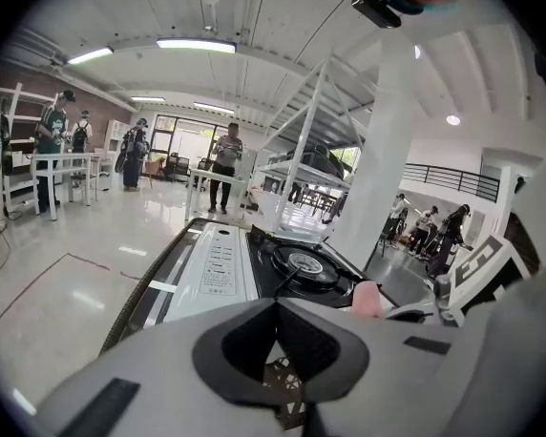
Q1. is the spot at 181,235 more distant from the lens than the spot at 382,225
(yes/no)
A1. No.

Q2. How far into the scene is the spot at 166,110, counting from the camera? In feet, please. A rough figure will do. Write numbers in words.
A2. Twelve feet.

Q3. i need the depth for the spot at 174,116
In feet, please. A rough figure will do. Write numbers in words.
A3. Twelve feet.

Q4. Estimate depth: the spot at 297,136. In feet, please. A rough figure will do. Write numbers in words.
A4. Five feet.

Q5. What's the range from the camera to the spot at 224,142? In feet, please. A rough figure will do. Write numbers in words.
A5. Eight feet.

